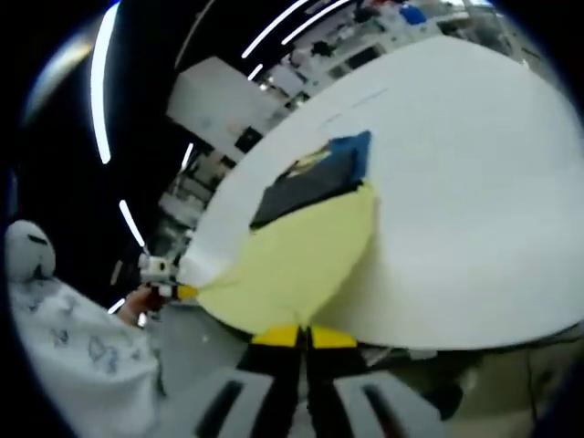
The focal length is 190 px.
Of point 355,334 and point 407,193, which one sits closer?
point 355,334

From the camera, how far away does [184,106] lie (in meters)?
2.243

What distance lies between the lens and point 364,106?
413mm

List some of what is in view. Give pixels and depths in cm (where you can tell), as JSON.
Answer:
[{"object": "yellow cloth", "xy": [301, 255]}, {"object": "dark garment", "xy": [310, 186], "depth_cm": 34.4}]

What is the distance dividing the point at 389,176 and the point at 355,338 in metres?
0.216

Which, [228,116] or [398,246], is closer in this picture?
[398,246]

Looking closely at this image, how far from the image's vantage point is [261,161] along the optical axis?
2.982 feet

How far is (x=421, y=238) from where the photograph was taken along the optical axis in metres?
0.172

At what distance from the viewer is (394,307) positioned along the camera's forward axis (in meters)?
0.160

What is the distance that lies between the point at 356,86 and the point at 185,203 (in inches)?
229.30

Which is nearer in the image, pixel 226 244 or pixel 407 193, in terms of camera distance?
pixel 407 193

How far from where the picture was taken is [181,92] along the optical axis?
2012 millimetres

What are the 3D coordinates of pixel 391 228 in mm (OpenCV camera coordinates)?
(105, -8, 207)

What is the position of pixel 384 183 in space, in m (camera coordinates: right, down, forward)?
(0.118, -0.073, 0.246)

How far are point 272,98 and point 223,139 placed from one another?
3.805 feet

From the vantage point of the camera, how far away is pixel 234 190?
105.6 cm

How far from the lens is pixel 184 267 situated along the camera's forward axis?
1093 mm

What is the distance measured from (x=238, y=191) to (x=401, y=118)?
83.8cm
